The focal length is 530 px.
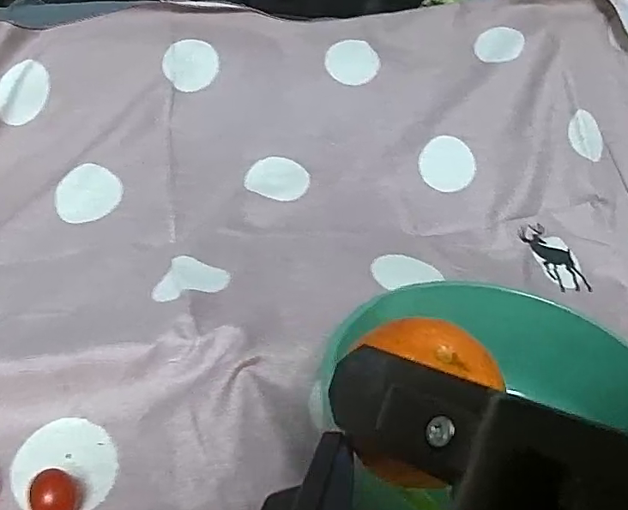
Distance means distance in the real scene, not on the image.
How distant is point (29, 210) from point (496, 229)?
490 millimetres

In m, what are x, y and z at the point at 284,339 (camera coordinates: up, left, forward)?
(-0.053, 0.020, 0.338)

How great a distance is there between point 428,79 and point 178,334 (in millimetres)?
465

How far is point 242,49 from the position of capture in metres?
0.598

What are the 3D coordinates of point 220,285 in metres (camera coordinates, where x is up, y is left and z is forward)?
(-0.022, 0.070, 0.388)

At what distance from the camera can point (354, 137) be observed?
0.598 m

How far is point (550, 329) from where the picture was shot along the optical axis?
31.5cm

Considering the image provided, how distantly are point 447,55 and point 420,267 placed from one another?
0.316 metres

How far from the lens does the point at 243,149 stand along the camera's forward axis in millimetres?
565

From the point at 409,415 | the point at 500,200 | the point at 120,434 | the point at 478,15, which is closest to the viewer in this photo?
the point at 409,415

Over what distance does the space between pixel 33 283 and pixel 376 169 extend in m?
0.378

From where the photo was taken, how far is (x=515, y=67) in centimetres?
60.6

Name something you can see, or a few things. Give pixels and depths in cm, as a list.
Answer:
- bowl (560, 321): 31.2 cm
- orange (431, 347): 11.6 cm
- pink dotted cloth (172, 315): 33.2 cm

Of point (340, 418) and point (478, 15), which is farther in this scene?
point (478, 15)

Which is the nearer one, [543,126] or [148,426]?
[148,426]

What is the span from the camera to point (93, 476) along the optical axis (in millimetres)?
254

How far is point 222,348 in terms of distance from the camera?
31.5cm

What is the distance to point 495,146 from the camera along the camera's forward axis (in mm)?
592
